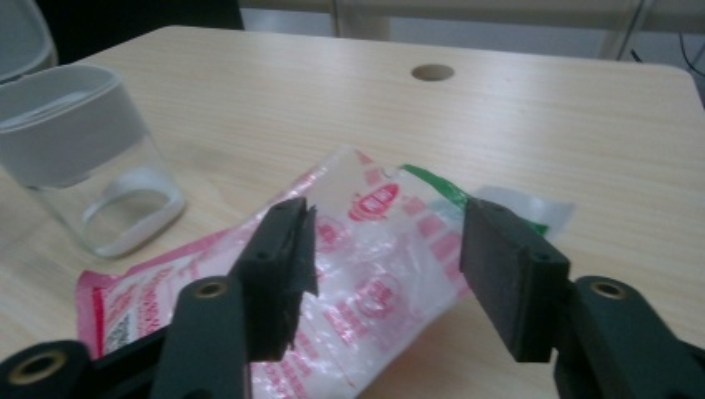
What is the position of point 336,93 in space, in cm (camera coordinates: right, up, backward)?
(-1.7, 11.8, -40.4)

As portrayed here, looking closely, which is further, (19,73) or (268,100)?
(268,100)

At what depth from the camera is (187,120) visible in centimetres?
39.2

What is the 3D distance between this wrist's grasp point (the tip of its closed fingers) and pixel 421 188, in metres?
0.076

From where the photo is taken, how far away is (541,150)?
29.5cm

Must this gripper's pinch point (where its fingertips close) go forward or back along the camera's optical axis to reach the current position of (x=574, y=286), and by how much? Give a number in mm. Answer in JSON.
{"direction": "back", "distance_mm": 47}

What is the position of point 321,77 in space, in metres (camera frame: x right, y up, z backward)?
(-0.037, 0.150, -0.441)

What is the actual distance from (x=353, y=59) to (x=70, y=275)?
384mm

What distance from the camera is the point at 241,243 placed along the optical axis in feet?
0.543

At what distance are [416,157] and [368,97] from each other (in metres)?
0.121

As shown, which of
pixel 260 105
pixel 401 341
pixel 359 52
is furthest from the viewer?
pixel 359 52

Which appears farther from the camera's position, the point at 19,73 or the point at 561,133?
the point at 561,133

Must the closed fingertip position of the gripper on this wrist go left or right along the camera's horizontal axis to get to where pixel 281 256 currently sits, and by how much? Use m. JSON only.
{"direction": "left", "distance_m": 0.023}

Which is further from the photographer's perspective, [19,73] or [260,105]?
[260,105]

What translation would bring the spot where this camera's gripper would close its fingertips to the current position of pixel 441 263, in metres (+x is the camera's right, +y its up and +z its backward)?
(0.029, -0.020, -0.039)

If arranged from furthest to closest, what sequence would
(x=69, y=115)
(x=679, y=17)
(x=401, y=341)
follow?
(x=679, y=17) > (x=69, y=115) > (x=401, y=341)

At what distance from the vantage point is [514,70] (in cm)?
40.6

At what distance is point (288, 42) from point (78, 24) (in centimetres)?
83.0

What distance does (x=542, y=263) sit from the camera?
0.068 meters

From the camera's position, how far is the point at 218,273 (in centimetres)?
15.7

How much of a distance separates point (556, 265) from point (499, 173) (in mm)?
224

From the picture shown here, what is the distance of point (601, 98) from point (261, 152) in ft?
1.072

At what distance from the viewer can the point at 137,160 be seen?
0.758 feet

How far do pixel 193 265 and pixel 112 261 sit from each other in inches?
5.06

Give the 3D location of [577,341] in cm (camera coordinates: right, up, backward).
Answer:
(4.0, -2.5, -6.4)

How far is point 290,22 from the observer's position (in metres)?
2.189

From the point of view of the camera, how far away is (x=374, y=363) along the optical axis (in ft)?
0.437
